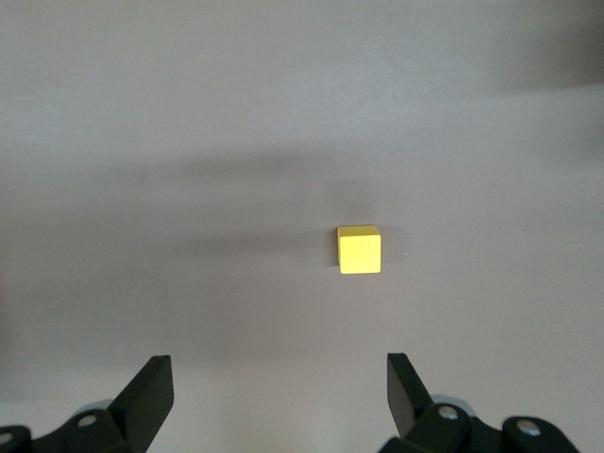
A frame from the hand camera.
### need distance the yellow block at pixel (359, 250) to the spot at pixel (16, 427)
The yellow block at pixel (359, 250) and the spot at pixel (16, 427) are 380mm apart.

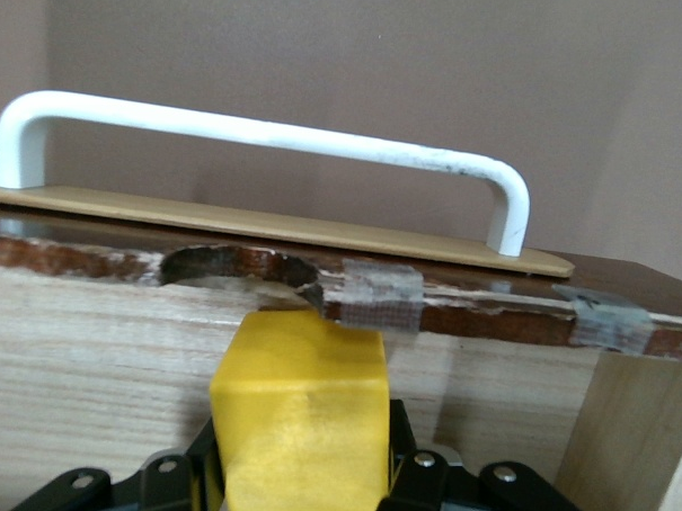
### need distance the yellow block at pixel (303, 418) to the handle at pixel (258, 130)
The yellow block at pixel (303, 418) and the handle at pixel (258, 130) are 83mm apart.

